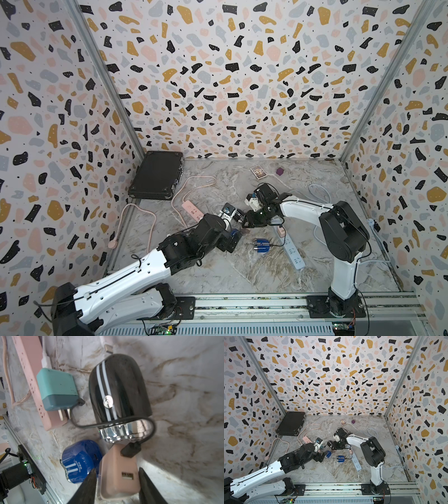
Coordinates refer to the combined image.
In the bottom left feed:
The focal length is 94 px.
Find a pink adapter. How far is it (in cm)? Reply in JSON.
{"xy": [118, 475], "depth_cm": 7.3}
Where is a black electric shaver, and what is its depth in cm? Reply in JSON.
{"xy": [119, 391], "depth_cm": 7.2}
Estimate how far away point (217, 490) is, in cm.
7.7
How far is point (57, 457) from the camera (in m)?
0.228
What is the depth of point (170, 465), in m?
0.093
